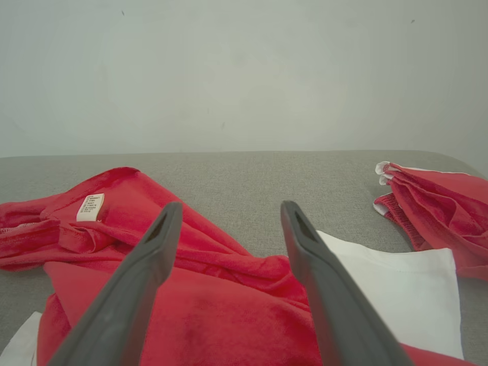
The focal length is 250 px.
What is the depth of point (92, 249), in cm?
22.5
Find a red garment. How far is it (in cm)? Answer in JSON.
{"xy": [232, 318], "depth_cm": 14.4}
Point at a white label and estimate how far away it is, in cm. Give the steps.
Pixel: (89, 209)
Edge pixels: (85, 220), (95, 194)
Apparent span = sqrt((95 - 85)^2 + (220 - 194)^2) = 28 px
True span: about 2.9 cm
Depth = focal length * true span / apparent span = 250 * 2.9 / 28 = 25.9 cm
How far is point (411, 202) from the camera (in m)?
0.242
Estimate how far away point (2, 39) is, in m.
0.529
